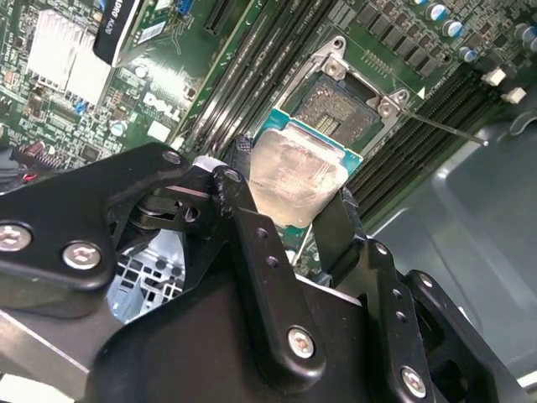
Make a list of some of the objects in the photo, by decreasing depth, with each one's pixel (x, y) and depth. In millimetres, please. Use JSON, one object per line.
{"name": "black RAM slot", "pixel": [417, 149], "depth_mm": 238}
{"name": "green motherboard", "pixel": [202, 75], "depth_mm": 213}
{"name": "silver heatsink", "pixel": [62, 58], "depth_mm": 198}

